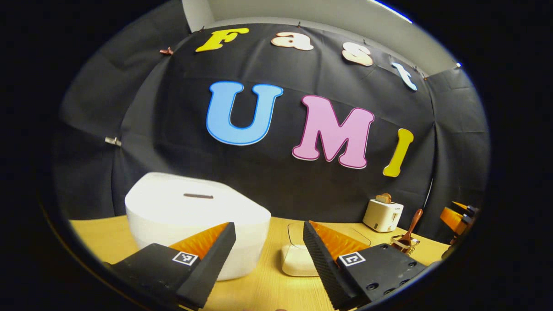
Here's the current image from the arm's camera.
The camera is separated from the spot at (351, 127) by 572 mm.
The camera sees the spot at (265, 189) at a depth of 610 mm.
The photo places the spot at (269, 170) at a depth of 601 mm.
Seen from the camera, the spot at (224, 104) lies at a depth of 577 mm.
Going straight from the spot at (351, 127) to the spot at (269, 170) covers 415 mm.
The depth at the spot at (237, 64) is 578 mm.
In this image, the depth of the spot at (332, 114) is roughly 571 mm.
